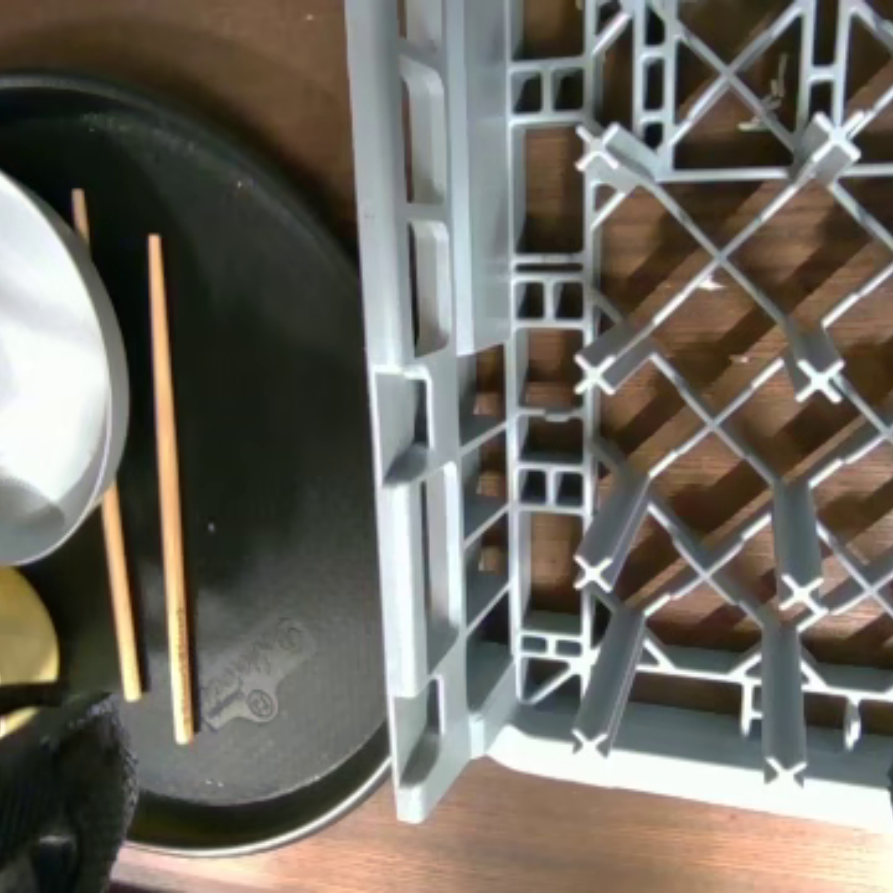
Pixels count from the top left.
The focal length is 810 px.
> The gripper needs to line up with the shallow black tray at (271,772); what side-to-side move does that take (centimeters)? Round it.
12 centimeters left
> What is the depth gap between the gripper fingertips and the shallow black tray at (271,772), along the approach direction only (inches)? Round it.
9 inches
